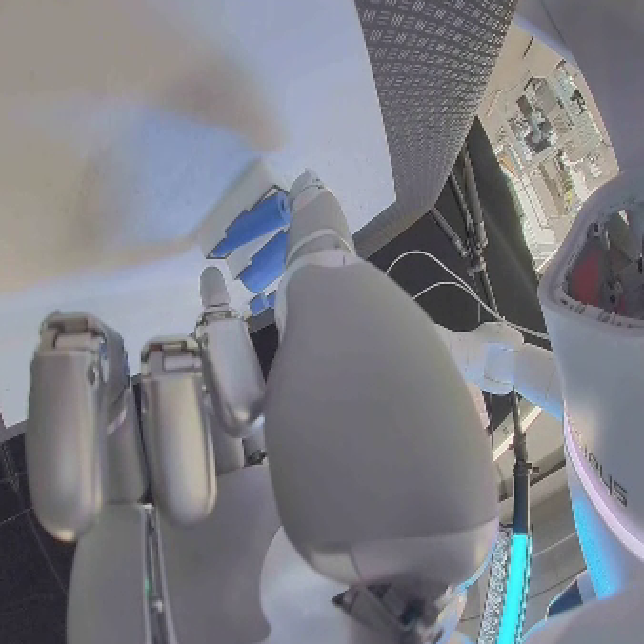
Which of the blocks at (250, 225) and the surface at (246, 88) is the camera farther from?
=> the blocks at (250, 225)
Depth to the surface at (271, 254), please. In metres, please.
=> ~0.154 metres
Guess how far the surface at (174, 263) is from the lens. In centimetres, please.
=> ~14.4 centimetres
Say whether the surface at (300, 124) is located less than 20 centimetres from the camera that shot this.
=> yes
